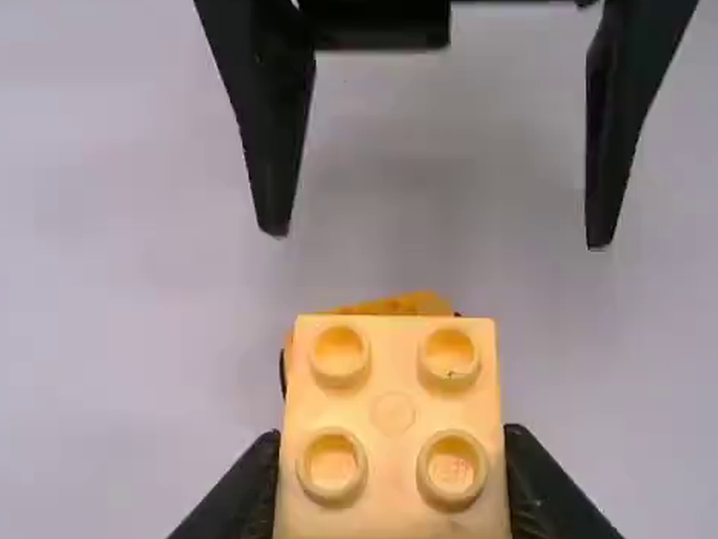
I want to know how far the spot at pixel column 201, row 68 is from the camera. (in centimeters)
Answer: Approx. 34.7 centimetres.
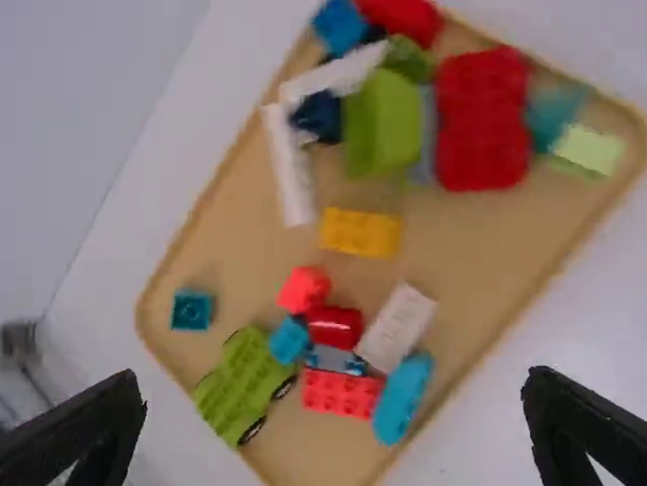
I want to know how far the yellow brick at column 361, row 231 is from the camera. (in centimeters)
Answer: Approx. 29.0 centimetres.
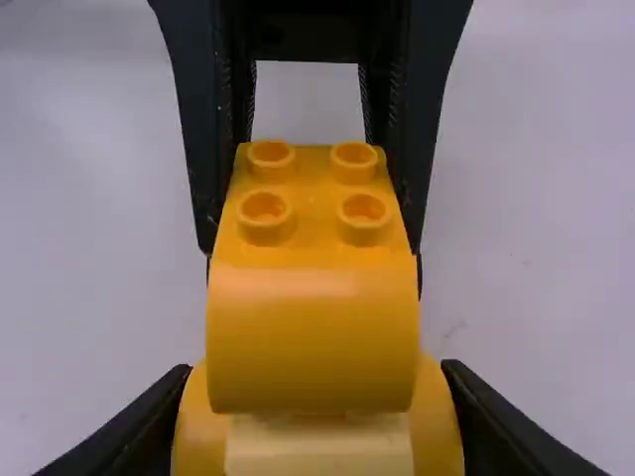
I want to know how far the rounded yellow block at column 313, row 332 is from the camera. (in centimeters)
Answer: Approx. 5.8 centimetres.
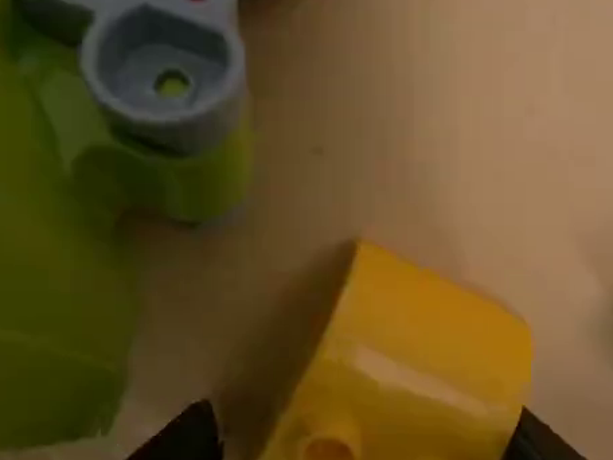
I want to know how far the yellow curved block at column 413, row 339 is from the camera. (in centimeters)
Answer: Approx. 7.5 centimetres.
